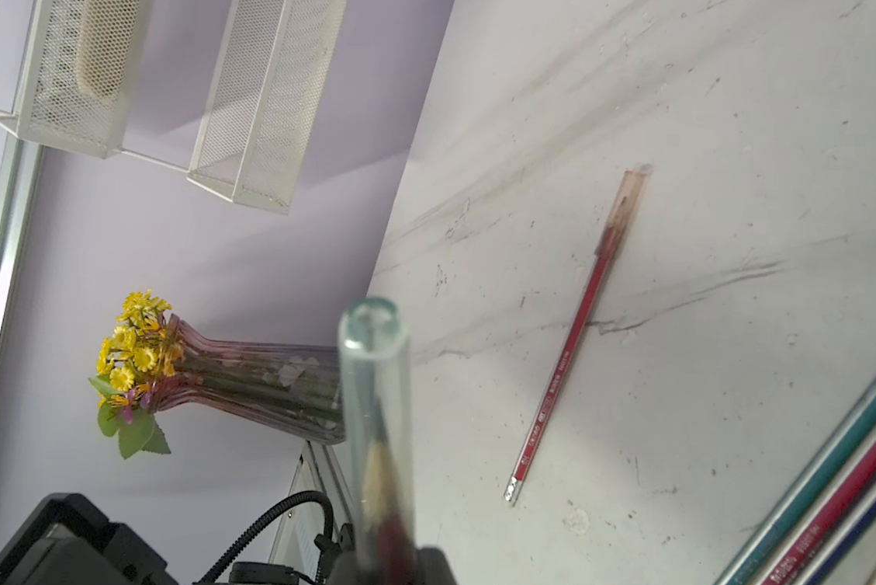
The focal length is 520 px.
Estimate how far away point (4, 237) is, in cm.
54.9
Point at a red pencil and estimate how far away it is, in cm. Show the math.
Pixel: (634, 179)
Edges: (504, 500), (638, 169)
Size in the image = sqrt((638 - 504)**2 + (500 - 169)**2) = 357 px
True size ~ 20.0 cm
Depth = focal length * true size / size in the image = 520 * 20.0 / 357 = 29.1 cm
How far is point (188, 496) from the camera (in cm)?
68.9
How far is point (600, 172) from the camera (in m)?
0.32
